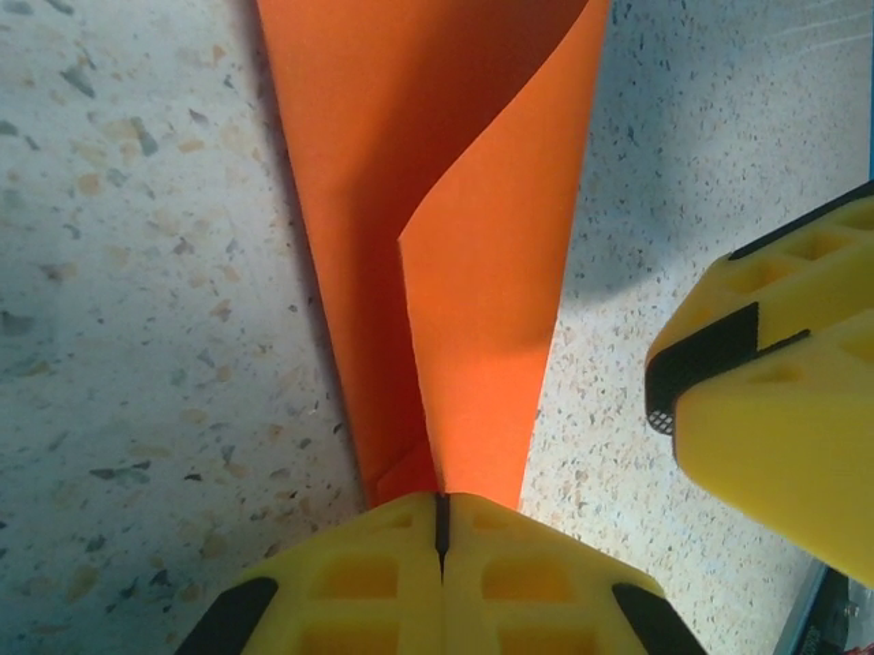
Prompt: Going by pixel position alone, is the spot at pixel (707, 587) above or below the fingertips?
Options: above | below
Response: below

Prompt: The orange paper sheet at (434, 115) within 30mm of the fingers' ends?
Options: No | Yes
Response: No

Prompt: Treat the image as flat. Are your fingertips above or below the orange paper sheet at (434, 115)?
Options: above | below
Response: below

